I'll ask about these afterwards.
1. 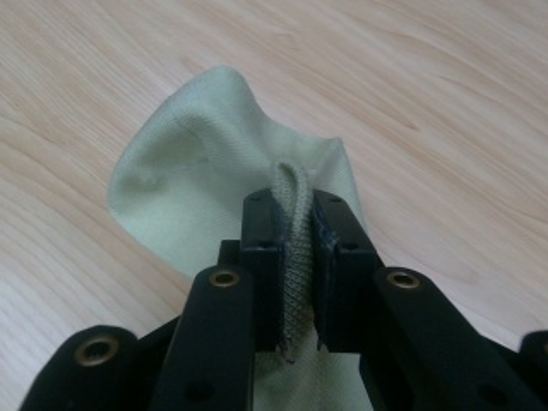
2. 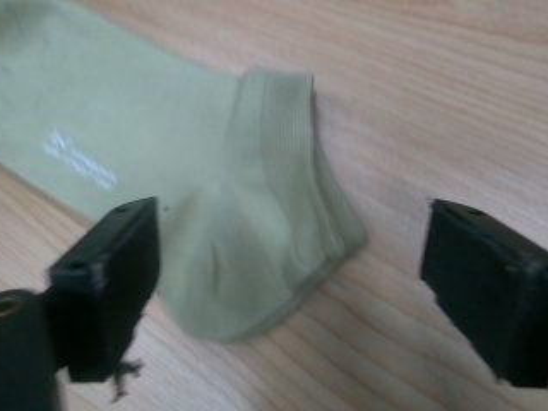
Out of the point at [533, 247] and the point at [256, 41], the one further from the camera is the point at [256, 41].
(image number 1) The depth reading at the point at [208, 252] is 15cm.
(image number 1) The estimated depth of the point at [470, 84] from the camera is 25cm.
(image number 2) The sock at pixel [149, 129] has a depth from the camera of 16cm.
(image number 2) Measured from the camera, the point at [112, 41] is 17cm away.
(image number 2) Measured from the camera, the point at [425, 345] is 12cm away.
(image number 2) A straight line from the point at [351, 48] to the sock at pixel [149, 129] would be 9cm long.
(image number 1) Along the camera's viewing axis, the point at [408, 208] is 22cm out.
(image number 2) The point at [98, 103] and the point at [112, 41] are 3cm apart.
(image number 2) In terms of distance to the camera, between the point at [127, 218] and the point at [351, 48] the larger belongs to the point at [351, 48].
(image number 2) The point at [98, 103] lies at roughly 17cm from the camera.
